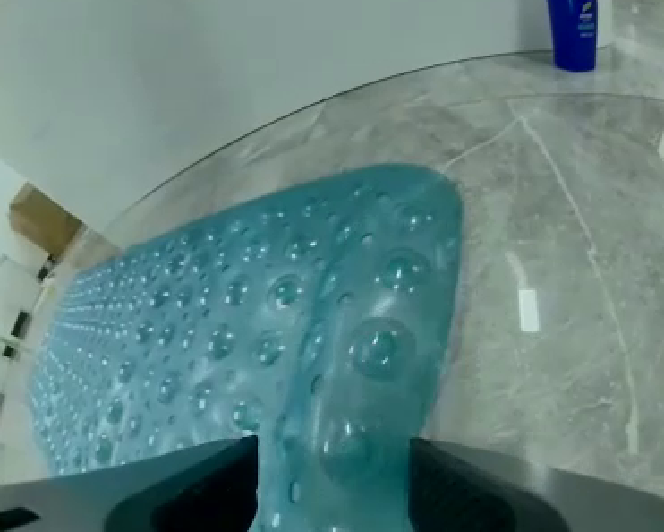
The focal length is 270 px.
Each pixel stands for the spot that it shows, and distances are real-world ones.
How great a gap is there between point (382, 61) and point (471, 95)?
0.134 metres

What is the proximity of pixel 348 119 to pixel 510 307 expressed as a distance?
10.81 inches

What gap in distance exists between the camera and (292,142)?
336 millimetres

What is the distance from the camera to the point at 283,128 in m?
0.377

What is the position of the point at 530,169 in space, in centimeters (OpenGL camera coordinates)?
(13.9, 7.3, -16.6)

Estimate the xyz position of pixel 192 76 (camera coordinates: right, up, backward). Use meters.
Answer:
(-0.210, 0.300, -0.360)

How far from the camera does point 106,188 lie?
0.602 meters

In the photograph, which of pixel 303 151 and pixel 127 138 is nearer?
pixel 303 151

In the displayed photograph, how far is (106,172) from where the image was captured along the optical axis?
1.815 feet

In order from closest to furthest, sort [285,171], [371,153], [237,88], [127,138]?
[371,153]
[285,171]
[237,88]
[127,138]

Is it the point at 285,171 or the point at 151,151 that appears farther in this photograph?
the point at 151,151

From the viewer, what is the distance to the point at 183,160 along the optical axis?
1.632 feet

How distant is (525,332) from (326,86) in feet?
1.245

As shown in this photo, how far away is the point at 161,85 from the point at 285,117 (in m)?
0.218

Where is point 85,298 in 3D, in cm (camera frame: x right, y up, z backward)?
(-49.7, -4.6, -43.1)

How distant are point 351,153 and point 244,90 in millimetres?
241

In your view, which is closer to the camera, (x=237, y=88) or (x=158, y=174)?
(x=237, y=88)

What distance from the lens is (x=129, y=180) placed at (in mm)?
565

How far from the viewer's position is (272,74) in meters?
0.349

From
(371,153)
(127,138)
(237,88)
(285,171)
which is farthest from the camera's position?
(127,138)

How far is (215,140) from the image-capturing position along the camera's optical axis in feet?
1.487

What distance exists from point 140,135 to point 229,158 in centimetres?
23.5

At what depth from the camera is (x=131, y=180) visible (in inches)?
22.16
